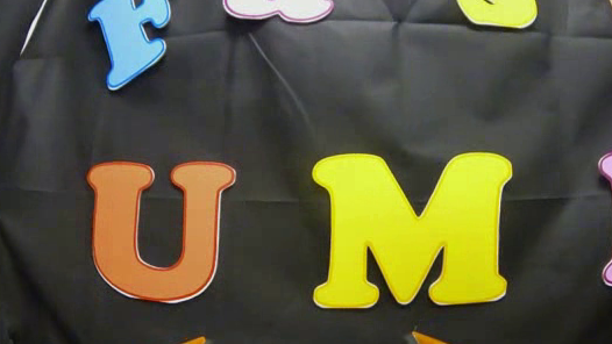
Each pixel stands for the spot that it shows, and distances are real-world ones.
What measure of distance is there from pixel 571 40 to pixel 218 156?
2.586 ft

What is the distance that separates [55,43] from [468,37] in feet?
3.132

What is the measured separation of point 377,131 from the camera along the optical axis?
24.83 inches

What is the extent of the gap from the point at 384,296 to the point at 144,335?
0.467 m

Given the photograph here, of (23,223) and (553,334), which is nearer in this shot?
(553,334)

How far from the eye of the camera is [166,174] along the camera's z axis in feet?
2.138

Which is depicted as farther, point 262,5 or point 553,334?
point 262,5

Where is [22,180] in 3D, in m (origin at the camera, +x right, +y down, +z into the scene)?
(-0.629, 0.014, 0.642)

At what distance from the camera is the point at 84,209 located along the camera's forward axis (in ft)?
2.115

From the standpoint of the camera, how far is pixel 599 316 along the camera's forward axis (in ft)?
1.591

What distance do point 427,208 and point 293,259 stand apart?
24.5cm

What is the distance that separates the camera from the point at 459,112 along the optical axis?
2.035 feet

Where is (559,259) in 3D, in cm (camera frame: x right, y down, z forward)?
(44.0, 16.9, 51.5)

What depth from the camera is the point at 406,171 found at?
0.606 metres

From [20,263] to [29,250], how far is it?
0.175 ft

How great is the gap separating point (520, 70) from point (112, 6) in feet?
3.068

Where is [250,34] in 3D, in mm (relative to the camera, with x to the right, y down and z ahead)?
(-113, -318, 696)

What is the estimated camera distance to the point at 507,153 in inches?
22.82

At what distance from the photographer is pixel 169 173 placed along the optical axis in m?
0.652

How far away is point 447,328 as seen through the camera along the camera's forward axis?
0.542m
